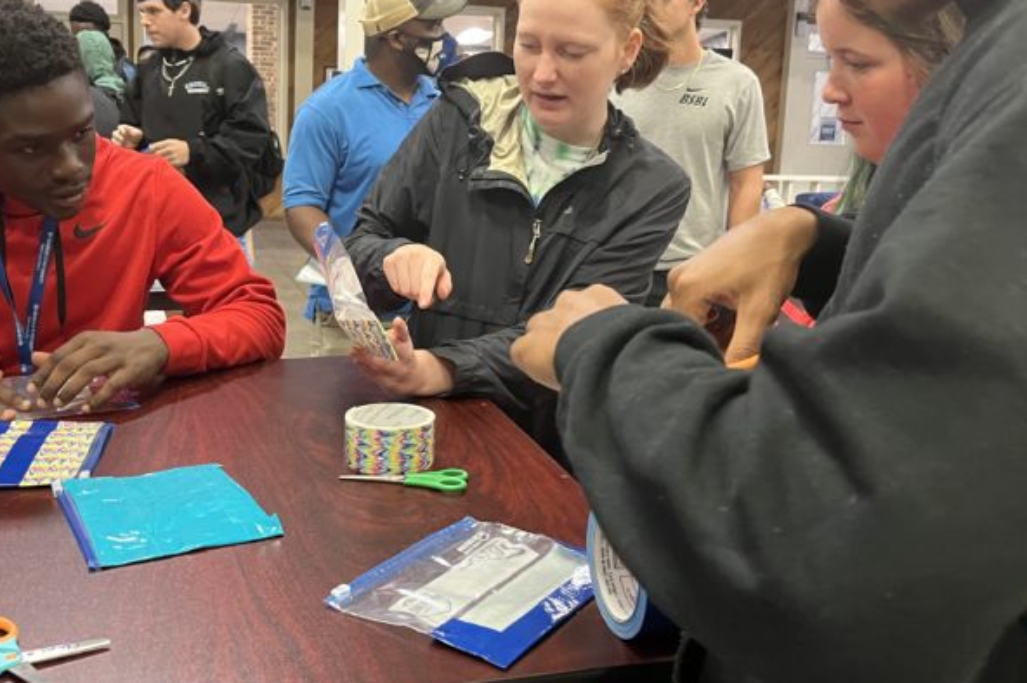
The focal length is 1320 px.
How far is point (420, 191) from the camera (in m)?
1.78
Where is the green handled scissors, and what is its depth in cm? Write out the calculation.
Position in the image: (420, 479)
Opposite edges: (340, 475), (469, 481)
Apparent size = √((469 − 340)² + (481 − 475)²) = 129 px
Real size ≈ 12.3 cm
Distance = focal length × real size ÷ apparent size = 1320 × 12.3 ÷ 129 = 125.9 cm
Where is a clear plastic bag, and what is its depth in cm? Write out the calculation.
Position in the image: (474, 590)
Opposite edges: (325, 600), (588, 583)
Apparent size = √((588 − 325)² + (600 − 583)²) = 264 px
Real size ≈ 20.9 cm
Distance = focal length × real size ÷ apparent size = 1320 × 20.9 ÷ 264 = 104.5 cm
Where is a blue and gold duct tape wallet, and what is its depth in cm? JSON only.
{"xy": [18, 455], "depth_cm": 128.6}
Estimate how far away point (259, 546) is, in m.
1.11
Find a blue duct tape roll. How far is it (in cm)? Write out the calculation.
Position in the image: (623, 593)
Opposite edges: (590, 515), (651, 640)
Apparent size = √((651 − 590)² + (640 − 515)²) = 139 px
Real size ≈ 10.3 cm
Distance = focal length × real size ÷ apparent size = 1320 × 10.3 ÷ 139 = 97.8 cm
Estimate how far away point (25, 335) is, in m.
1.61
